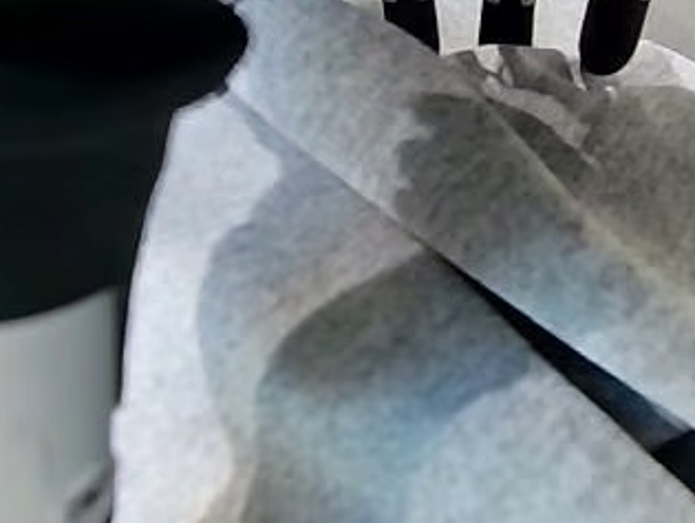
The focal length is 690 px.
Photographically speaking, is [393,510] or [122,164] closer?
[122,164]

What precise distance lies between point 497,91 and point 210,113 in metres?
0.067

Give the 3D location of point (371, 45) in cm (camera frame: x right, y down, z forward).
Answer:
(0.5, -4.3, 13.5)

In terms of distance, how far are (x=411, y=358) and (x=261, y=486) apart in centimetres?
2.8

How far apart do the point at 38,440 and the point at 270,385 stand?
2.03 inches

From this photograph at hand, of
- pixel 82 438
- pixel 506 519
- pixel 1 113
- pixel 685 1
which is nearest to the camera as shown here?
pixel 1 113

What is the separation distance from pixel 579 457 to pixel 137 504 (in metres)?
0.064

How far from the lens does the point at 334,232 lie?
5.10 inches

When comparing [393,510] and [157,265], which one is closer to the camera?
[393,510]

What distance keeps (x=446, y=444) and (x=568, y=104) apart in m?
0.094

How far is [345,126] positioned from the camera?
0.430ft

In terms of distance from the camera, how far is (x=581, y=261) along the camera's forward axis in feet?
0.358

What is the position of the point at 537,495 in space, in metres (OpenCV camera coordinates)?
(0.026, 0.032, 0.097)

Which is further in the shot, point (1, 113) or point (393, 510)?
point (393, 510)

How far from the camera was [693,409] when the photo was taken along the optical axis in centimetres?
10.1

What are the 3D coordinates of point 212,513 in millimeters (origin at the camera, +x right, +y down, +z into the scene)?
(-19, 36, 109)

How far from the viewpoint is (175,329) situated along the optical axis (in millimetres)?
124

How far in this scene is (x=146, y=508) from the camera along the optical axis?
11.1 cm

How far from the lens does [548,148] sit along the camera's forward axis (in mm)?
150

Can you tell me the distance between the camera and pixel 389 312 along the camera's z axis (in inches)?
4.65

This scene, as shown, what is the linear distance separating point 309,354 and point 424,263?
26 millimetres

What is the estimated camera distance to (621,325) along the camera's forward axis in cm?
10.5

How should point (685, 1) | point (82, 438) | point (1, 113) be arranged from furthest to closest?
1. point (685, 1)
2. point (82, 438)
3. point (1, 113)
